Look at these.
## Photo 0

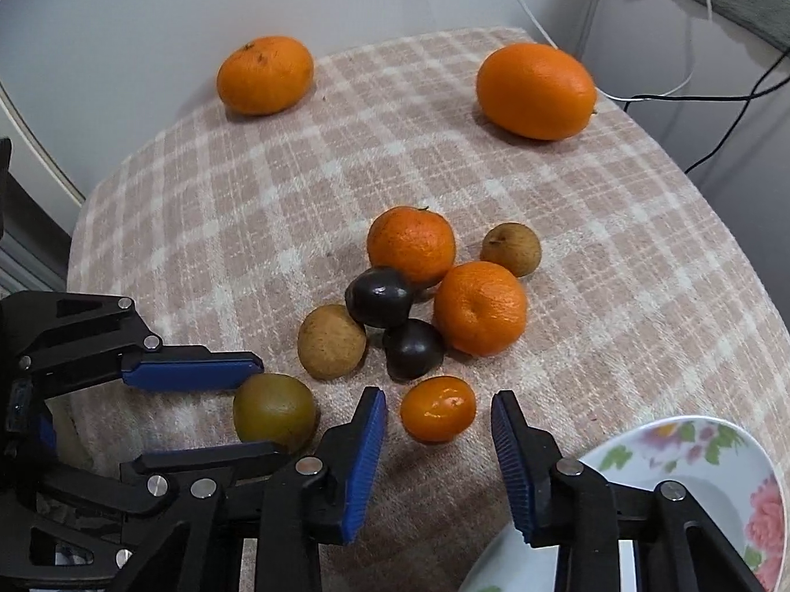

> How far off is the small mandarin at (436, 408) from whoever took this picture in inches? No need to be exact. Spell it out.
five inches
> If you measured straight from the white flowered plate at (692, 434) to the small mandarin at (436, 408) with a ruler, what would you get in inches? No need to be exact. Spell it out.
four inches
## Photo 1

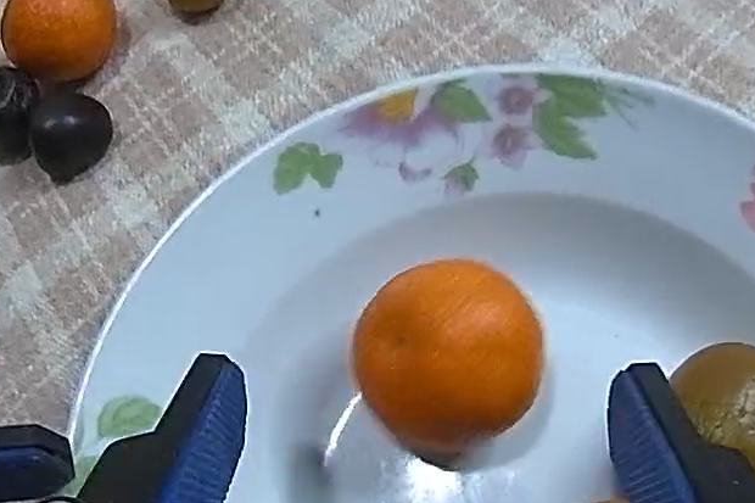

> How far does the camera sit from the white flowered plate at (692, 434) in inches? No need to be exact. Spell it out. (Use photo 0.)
four inches
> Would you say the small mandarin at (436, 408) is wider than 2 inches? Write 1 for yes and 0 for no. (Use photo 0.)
0
